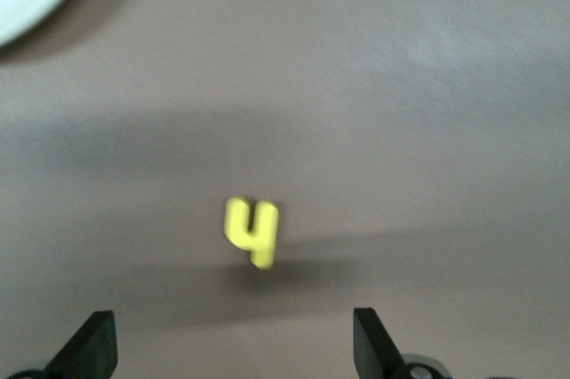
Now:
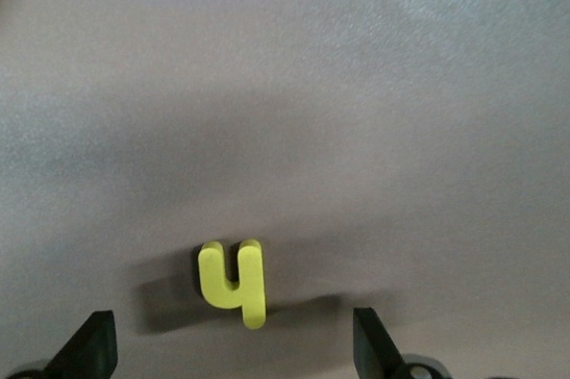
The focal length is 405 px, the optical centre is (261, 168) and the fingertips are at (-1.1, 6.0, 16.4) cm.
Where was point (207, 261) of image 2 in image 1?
[232, 210]
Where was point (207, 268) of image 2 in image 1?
[232, 215]
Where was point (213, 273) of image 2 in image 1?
[236, 220]
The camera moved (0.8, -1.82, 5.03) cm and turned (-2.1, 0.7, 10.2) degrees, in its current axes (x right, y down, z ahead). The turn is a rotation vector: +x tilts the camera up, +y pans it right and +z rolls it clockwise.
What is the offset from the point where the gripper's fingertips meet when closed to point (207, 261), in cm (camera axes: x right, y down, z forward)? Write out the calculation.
Match in image 1: (232, 210)
Lens distortion: small
Without the rotation = (232, 210) rotated by (2.1, -0.7, -10.2) degrees = (234, 200)
Disparity in y = 200 - 261 = -61 px
Pixels from centre = 200 - 168 = 32 px
Depth = (focal length × move down - pixels from centre × move ahead) / disparity = (405 × (-1.82) - 32 × 5.03) / (-61) = (-737.1 - 160.96) / (-61) = -898.06 / (-61) = 14.7 cm
Right of the camera = (x - centre x) × depth / focal length = (207 - 261) × 14.7 / 405 = -2.0 cm
Down from the camera = (y - centre y) × depth / focal length = (261 - 168) × 14.7 / 405 = 3.4 cm
Offset = (right, down, depth) - fingertips = (-2.0, 3.4, 14.7) - (-1.1, 6.0, 16.4) = (-0.9, -2.6, -1.7) cm
Would closing now pinch that exact spot? no
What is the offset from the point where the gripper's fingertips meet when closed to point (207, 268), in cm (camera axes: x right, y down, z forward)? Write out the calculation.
Match in image 1: (232, 215)
Lens distortion: small
Without the rotation = (232, 215) rotated by (2.1, -0.7, -10.2) degrees = (235, 205)
Disparity in y = 205 - 268 = -63 px
Pixels from centre = 205 - 168 = 37 px
Depth = (focal length × move down - pixels from centre × move ahead) / disparity = (405 × (-1.82) - 37 × 5.03) / (-63) = (-737.1 - 186.11) / (-63) = -923.21 / (-63) = 14.7 cm
Right of the camera = (x - centre x) × depth / focal length = (207 - 261) × 14.7 / 405 = -2.0 cm
Down from the camera = (y - centre y) × depth / focal length = (268 - 168) × 14.7 / 405 = 3.6 cm
Offset = (right, down, depth) - fingertips = (-2.0, 3.6, 14.7) - (-1.1, 6.0, 16.4) = (-0.9, -2.4, -1.7) cm
Would closing now pinch that exact spot? no
